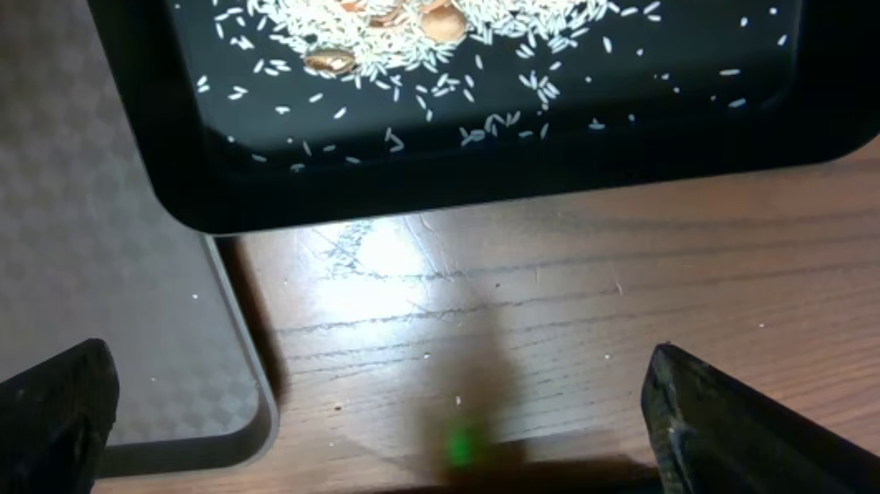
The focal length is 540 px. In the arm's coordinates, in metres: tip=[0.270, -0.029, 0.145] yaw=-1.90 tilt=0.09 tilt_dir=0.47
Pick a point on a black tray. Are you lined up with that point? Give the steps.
Black tray: pixel (821, 85)
Where the gripper would land: (398, 147)
Offset right in the picture ≈ 0.161 m
Offset up in the picture ≈ 0.033 m
Picture right, in the arm's axes = (cos(yaw), sin(yaw)) = (cos(-1.90), sin(-1.90)) = (-0.323, -0.946)
Picture up, in the arm's axes = (-sin(yaw), cos(yaw)) = (0.946, -0.323)
Move = offset right × picture right + offset up × picture up = 0.161 × (-0.323, -0.946) + 0.033 × (0.946, -0.323) = (-0.021, -0.163) m
Goal = tip + move = (0.270, -0.029) + (-0.021, -0.163) = (0.249, -0.192) m
Distance to move = √((-0.021)² + (-0.163)²) = 0.164 m
Lined up (within 0.02 m)? 0.164 ≥ 0.02, so no
